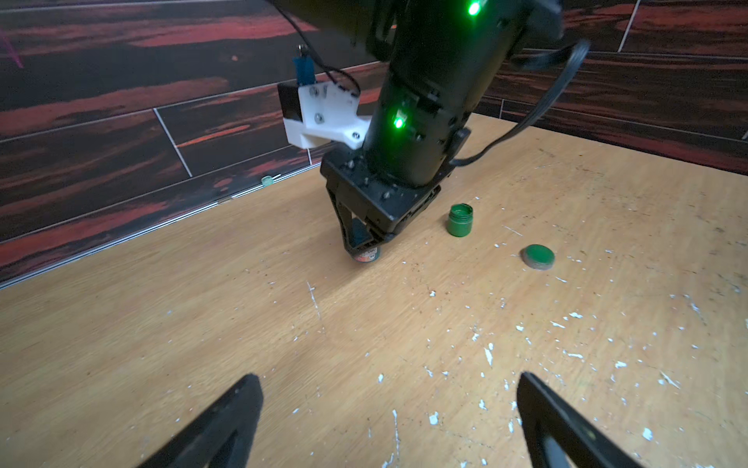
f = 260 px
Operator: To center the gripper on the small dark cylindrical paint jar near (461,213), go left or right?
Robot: Right.
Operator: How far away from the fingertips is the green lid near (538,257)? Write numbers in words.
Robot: Twenty-nine centimetres.
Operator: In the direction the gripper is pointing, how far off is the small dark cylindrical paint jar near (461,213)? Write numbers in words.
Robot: Twenty-seven centimetres.
